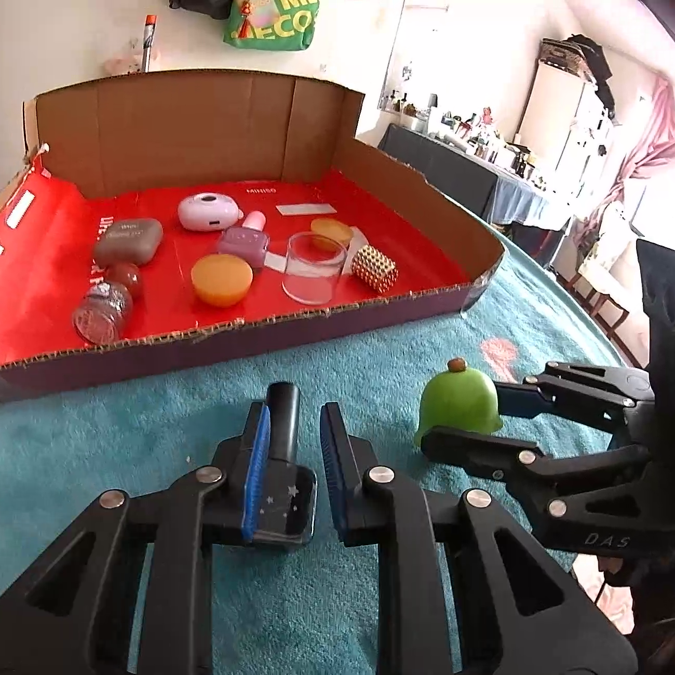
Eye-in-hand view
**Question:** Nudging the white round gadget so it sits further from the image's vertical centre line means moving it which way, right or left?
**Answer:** Left.

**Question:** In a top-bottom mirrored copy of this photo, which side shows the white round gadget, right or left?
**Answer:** Left.

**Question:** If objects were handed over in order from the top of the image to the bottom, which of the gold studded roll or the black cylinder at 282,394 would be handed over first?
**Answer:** The gold studded roll.

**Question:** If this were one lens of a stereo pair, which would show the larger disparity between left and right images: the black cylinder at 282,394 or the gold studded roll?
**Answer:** The black cylinder.

